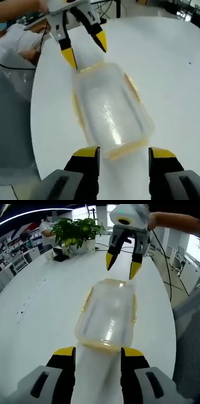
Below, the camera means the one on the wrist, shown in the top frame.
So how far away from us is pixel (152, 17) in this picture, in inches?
I'd say 20.0 in.
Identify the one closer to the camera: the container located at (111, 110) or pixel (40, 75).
The container located at (111, 110), by the look of it.
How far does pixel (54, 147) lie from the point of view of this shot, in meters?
0.229 m, roughly.
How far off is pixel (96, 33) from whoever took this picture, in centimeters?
Estimated at 19.9 cm.
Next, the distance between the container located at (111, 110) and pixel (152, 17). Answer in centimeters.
Somewhere around 73.1 cm.
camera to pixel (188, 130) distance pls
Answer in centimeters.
It's 18.2 cm away.
